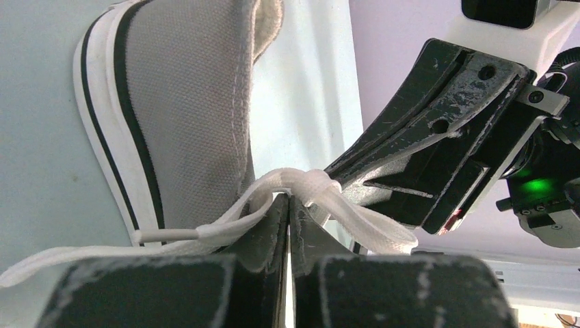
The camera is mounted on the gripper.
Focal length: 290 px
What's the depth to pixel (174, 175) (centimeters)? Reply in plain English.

Seen from the camera, pixel (174, 175) lies at a depth of 9.7 centimeters.

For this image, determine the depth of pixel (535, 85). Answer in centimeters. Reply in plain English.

The depth of pixel (535, 85) is 15.1 centimeters.

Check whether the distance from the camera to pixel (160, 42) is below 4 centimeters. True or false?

false

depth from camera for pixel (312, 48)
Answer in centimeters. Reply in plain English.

Pixel (312, 48) lies at roughly 32.9 centimeters from the camera.

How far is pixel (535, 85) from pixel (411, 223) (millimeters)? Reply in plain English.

The actual distance between pixel (535, 85) and pixel (411, 223) is close to 97 millimeters.

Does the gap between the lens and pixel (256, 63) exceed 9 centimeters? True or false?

true

